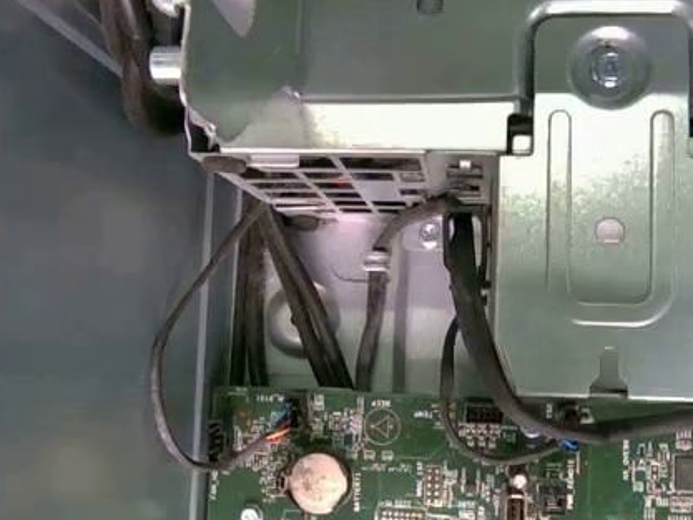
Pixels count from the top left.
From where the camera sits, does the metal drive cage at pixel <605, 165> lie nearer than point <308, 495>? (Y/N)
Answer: Y.
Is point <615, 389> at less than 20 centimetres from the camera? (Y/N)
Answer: Y.
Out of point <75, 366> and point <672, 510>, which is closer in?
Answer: Point <75, 366>.
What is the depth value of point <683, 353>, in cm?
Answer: 13.1 centimetres.
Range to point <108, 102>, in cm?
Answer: 17.3 centimetres.
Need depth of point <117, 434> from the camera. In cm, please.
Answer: 18.0 centimetres.
